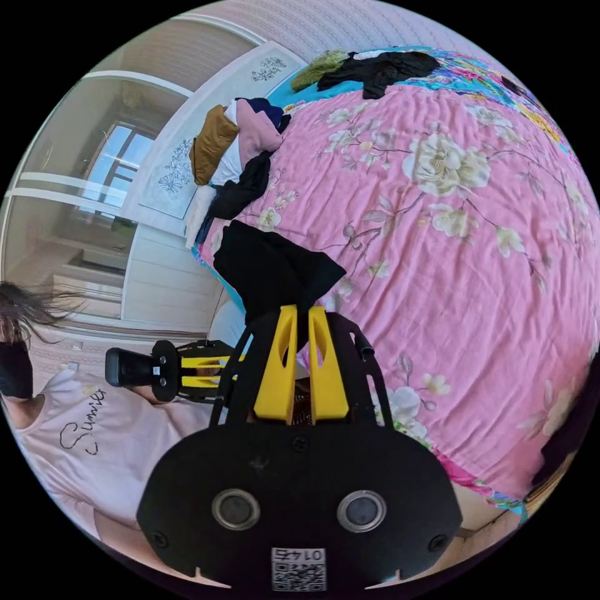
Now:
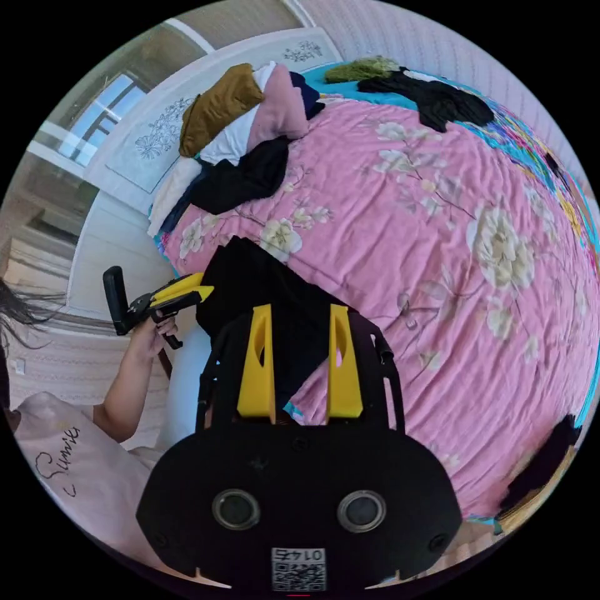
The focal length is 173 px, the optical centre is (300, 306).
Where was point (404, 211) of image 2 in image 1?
[347, 171]
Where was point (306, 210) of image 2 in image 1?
[282, 197]
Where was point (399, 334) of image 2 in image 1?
[348, 255]
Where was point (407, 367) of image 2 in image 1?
[359, 280]
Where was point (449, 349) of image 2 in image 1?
[397, 256]
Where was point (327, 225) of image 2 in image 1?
[295, 201]
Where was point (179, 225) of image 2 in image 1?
[208, 235]
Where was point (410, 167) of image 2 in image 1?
[351, 138]
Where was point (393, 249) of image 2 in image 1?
[339, 200]
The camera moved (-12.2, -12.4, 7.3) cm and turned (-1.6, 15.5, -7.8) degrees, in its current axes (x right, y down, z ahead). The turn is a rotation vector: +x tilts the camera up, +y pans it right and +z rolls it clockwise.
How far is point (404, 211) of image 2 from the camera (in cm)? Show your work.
Same point in image 1: (347, 171)
Lens distortion: too large to triangulate
Depth ~ 24.2 cm
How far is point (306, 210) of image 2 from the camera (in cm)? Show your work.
Same point in image 1: (282, 197)
Lens distortion: too large to triangulate
Depth ~ 29.4 cm
